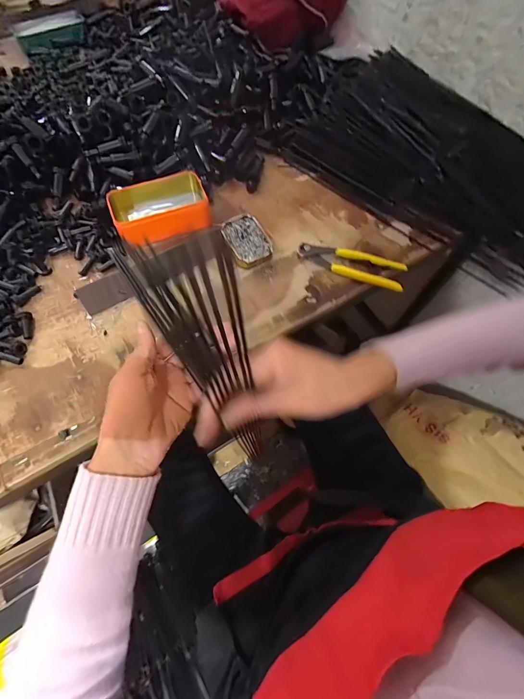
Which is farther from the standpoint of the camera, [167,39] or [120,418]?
[167,39]

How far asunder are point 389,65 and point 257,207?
34.3cm

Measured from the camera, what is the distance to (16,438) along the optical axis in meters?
0.389

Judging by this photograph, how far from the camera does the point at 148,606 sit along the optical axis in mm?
851

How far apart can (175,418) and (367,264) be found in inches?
15.01

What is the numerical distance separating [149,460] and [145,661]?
0.875 meters

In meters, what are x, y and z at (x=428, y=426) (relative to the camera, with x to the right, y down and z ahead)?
(0.421, 0.195, 0.833)

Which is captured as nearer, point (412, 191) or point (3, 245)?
point (3, 245)

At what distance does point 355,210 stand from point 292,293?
0.198 metres

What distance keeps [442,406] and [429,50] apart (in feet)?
2.397

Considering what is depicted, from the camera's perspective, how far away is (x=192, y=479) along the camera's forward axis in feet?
1.593

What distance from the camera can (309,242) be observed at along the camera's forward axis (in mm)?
530

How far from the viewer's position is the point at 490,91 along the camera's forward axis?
1.752 feet

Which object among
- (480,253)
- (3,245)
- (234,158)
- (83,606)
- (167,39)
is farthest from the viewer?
(167,39)

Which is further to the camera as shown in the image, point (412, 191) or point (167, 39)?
point (167, 39)

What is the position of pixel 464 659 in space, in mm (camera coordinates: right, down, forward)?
(118, 180, 191)

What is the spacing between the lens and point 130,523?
266mm

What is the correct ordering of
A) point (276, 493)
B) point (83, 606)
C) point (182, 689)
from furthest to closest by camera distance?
point (276, 493) > point (182, 689) > point (83, 606)

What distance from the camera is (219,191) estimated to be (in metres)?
0.566

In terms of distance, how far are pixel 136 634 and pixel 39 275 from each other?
0.894 m

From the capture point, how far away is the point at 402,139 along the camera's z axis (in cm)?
54.4

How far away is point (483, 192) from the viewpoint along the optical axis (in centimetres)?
48.6

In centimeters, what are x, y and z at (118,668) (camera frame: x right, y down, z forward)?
(-11.3, 25.0, 25.8)
